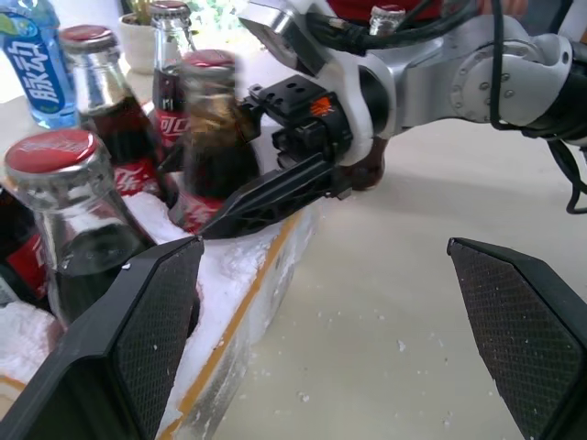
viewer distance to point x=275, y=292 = 9.7 inches
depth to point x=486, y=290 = 3.3 inches
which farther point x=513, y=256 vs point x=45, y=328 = point x=45, y=328
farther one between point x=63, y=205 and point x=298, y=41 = point x=298, y=41
